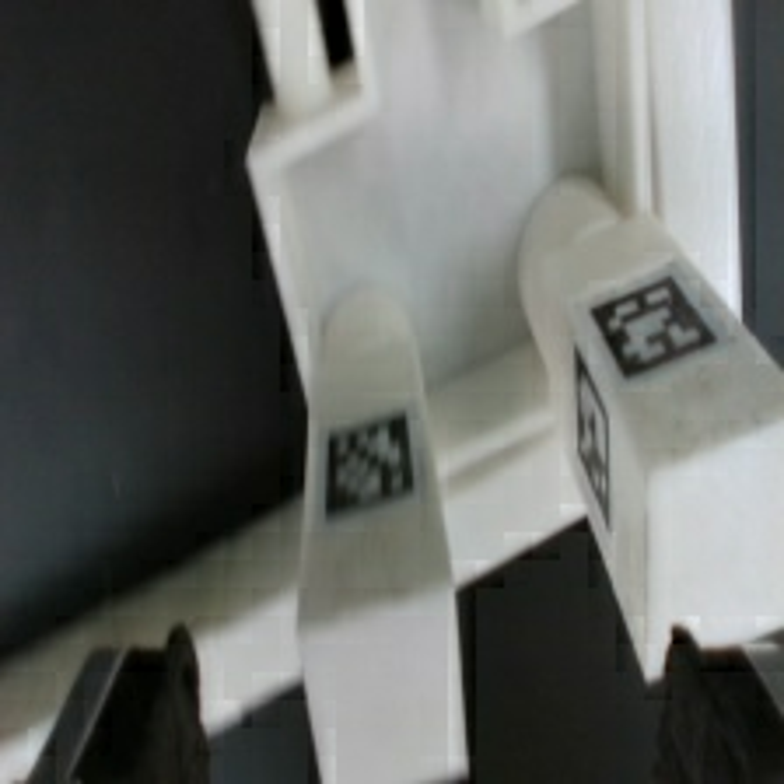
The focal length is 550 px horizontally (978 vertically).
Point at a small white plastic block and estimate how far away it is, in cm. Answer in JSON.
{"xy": [376, 593], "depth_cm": 10.7}
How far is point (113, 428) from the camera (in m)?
0.190
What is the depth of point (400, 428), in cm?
13.5
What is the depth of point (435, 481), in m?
0.123
